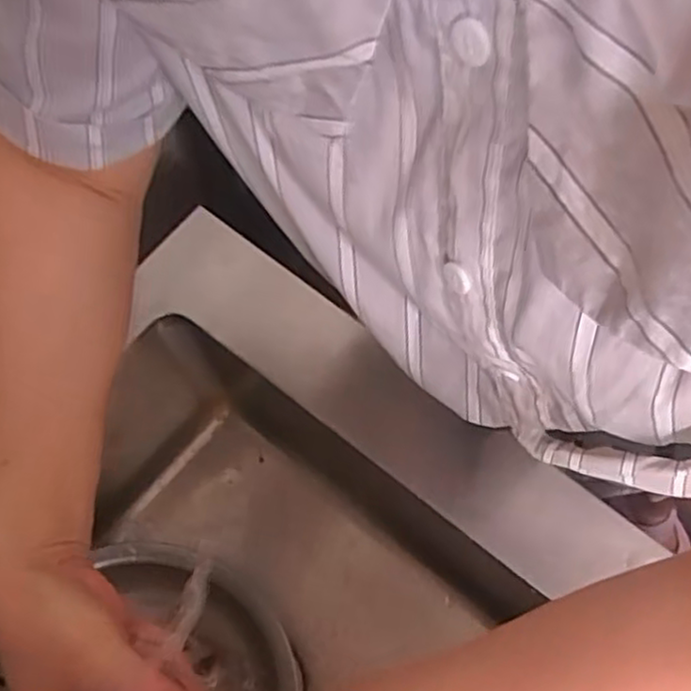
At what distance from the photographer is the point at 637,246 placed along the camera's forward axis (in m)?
0.149

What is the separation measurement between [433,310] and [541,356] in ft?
0.174

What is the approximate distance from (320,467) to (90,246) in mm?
354

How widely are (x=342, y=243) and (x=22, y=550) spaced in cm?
18.9

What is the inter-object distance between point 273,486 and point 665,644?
1.703 ft

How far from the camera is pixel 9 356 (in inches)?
13.12

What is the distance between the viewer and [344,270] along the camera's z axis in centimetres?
30.7

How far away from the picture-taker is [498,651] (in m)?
0.232

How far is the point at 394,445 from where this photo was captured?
0.503 meters

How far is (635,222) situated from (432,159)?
85 millimetres

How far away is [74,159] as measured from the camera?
0.350 m

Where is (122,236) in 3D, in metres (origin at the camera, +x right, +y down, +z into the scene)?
(-0.114, -0.050, 0.390)

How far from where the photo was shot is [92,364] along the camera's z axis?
1.180 ft

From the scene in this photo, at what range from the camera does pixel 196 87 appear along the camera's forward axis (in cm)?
29.9

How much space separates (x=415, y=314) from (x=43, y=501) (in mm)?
186

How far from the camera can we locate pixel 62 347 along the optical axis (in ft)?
1.148

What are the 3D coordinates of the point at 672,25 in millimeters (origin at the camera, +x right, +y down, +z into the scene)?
(62, -57, 146)

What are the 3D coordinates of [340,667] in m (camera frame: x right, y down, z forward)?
(-0.004, 0.298, 0.597)
